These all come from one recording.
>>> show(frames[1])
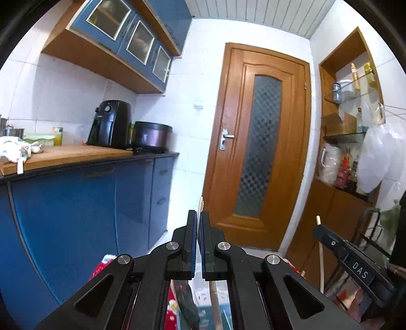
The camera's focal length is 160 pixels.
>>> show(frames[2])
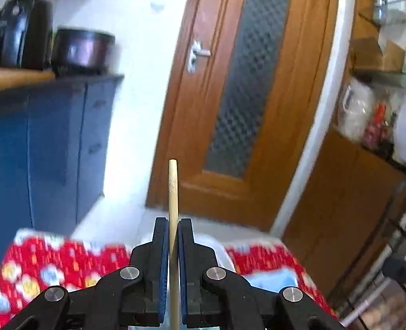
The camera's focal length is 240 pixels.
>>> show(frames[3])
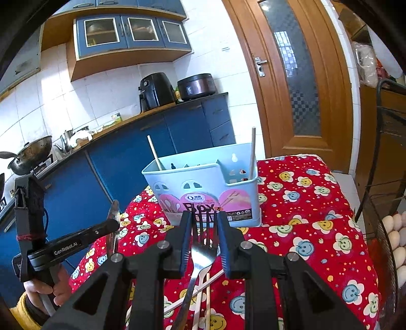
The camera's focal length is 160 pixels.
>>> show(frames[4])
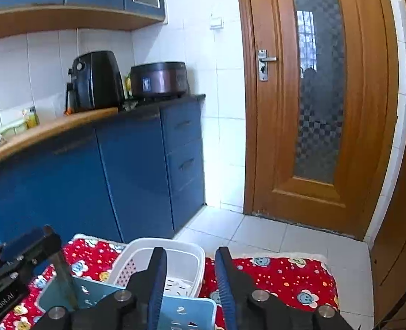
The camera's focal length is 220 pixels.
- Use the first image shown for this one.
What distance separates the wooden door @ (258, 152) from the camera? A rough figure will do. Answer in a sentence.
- It's about 49 inches away.
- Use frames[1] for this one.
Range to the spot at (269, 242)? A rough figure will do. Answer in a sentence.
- I'd estimate 52 inches.
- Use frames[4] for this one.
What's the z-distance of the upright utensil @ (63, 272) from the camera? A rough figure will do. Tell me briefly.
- Depth: 8 inches.
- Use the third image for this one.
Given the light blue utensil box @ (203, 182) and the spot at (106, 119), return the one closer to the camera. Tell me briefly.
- The light blue utensil box @ (203, 182), I think.
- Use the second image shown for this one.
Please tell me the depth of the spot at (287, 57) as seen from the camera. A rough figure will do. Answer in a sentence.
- I'd estimate 48 inches.
